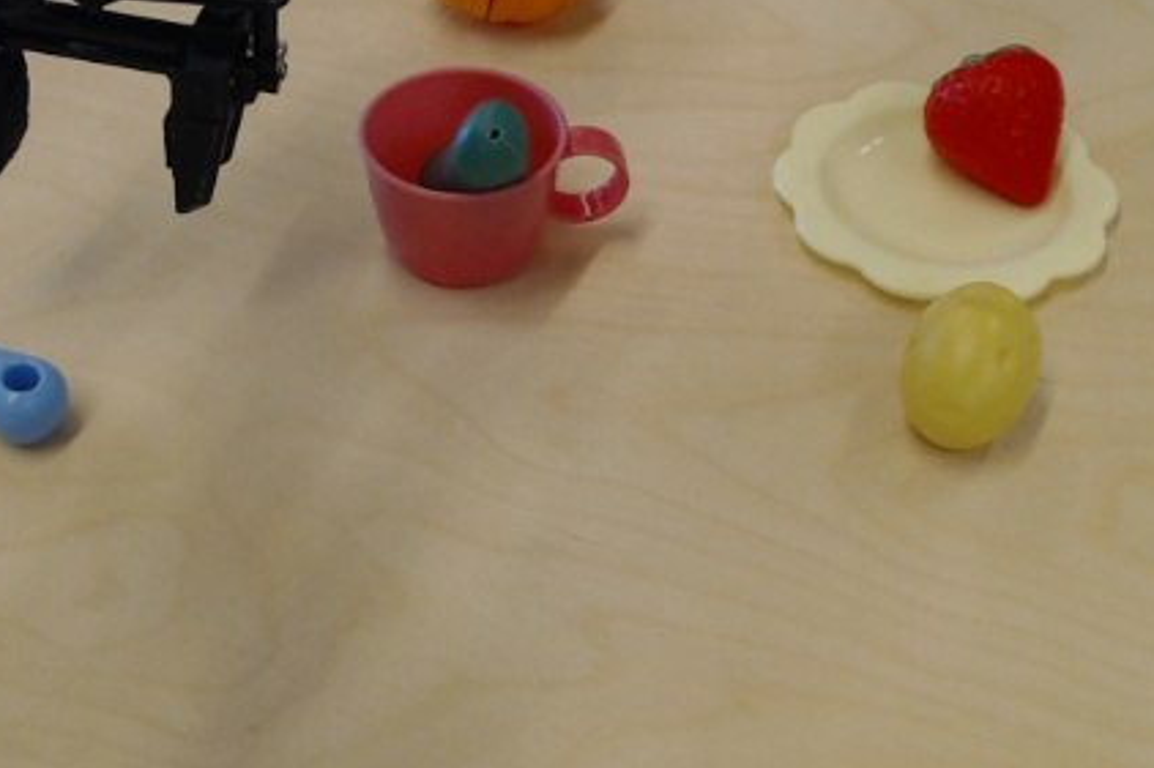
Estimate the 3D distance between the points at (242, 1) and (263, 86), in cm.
2.5
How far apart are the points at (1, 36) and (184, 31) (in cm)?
4.8
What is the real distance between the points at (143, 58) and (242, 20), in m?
0.028
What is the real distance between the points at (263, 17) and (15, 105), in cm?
8.8
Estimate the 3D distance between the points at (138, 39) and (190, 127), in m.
0.025
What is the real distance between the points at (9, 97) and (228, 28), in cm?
7.5
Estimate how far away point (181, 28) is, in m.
0.425
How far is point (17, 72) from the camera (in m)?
0.456
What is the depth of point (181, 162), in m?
0.434
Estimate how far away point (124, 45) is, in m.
0.422
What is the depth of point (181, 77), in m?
0.414
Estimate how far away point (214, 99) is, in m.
0.416
